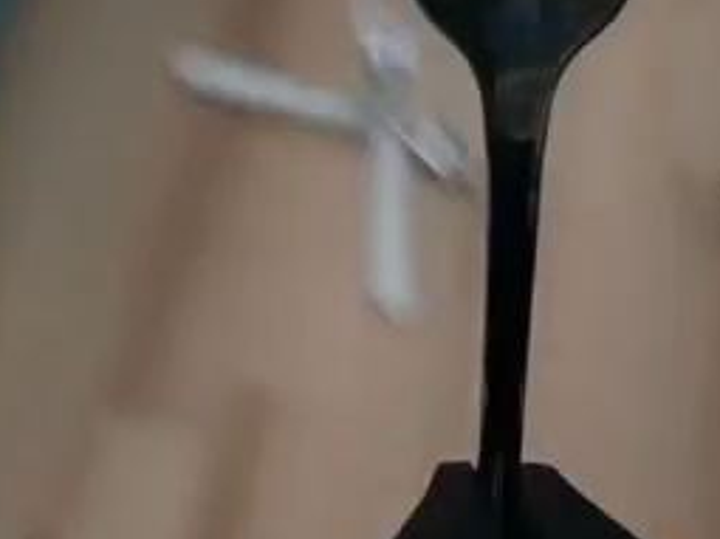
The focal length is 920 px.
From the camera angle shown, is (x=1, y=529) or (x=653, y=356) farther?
(x=653, y=356)

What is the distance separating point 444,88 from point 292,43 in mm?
76

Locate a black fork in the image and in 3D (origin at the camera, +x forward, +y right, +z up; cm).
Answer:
(515, 71), at (9.3, 1.6, 2.0)

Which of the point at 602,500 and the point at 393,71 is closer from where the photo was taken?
the point at 602,500

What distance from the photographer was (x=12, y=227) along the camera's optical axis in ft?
1.330

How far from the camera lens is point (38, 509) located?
1.197ft

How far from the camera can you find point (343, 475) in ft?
1.246

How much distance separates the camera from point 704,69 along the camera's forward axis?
469mm

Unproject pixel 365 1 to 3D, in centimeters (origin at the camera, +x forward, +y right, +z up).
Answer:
(46.3, 0.4, 13.0)

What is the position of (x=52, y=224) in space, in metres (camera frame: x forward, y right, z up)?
(0.408, -0.131, 0.018)

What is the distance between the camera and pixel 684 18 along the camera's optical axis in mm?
479

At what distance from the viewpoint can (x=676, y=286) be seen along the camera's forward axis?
42.5cm

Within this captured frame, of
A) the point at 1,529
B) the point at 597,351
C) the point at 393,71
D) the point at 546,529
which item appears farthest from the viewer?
the point at 393,71

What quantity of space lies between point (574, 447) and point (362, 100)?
18.9cm

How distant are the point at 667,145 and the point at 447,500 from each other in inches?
15.66

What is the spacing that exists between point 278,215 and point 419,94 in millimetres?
93

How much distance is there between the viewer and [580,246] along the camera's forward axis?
0.427 metres

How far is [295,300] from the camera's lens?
0.405 meters
